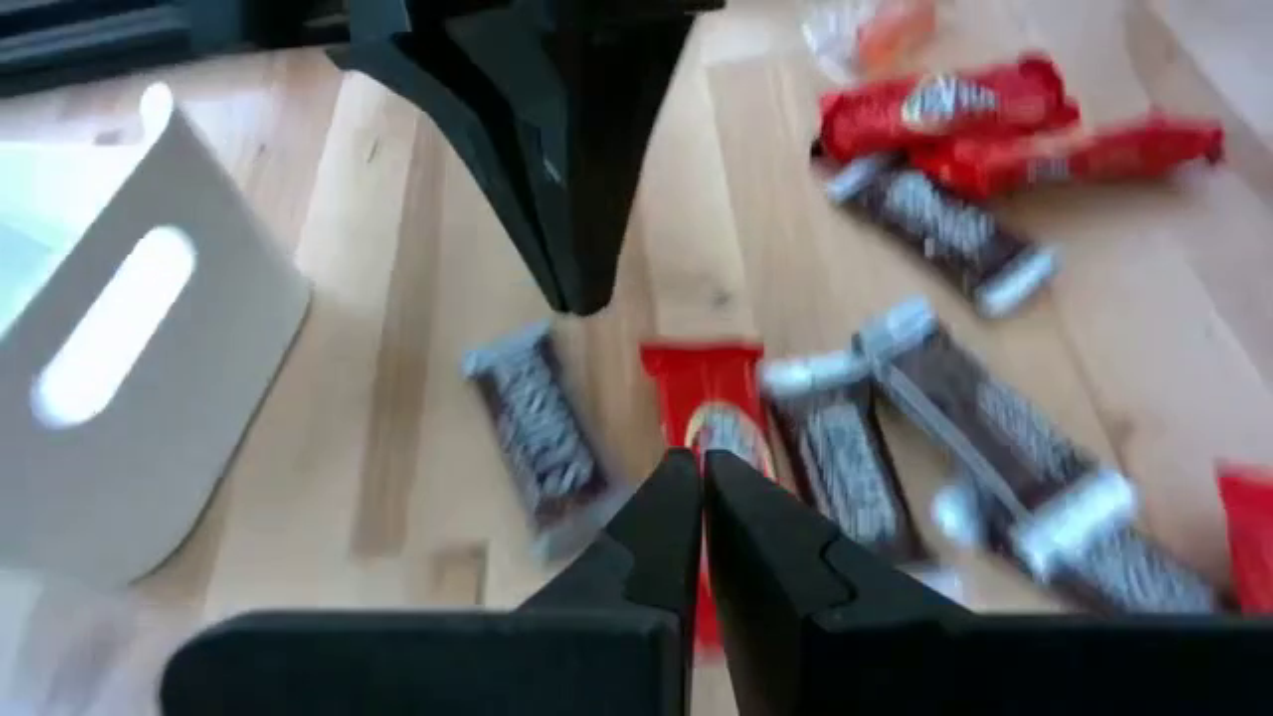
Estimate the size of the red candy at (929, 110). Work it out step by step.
Physical size ≈ 8.1 cm
Edges: (822, 128), (1063, 88)
Size in the image = √((1063 − 822)² + (128 − 88)²) = 244 px
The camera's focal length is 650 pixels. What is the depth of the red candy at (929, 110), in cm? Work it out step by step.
Depth = focal length × physical size / size in the image = 650 × 8.1 / 244 = 21.6 cm
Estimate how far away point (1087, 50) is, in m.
0.253
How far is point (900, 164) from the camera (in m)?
0.226
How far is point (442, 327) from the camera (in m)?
0.228
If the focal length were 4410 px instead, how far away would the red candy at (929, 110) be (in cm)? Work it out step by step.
Depth = focal length × physical size / size in the image = 4410 × 8.1 / 244 = 146.4 cm
